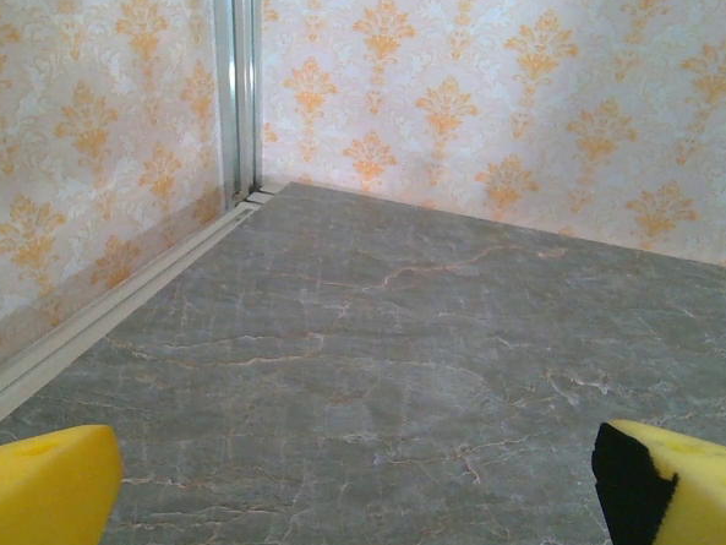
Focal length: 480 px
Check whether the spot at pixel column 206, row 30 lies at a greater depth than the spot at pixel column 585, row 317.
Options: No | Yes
Yes

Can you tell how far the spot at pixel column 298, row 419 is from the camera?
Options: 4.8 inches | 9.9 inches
9.9 inches

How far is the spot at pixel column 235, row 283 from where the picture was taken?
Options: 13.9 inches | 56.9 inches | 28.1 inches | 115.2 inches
13.9 inches

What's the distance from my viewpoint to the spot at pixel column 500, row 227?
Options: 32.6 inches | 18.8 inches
18.8 inches

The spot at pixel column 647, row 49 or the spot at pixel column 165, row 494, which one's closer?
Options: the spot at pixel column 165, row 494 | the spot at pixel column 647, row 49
the spot at pixel column 165, row 494

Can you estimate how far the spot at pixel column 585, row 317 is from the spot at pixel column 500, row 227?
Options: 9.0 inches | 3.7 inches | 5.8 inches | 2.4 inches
5.8 inches

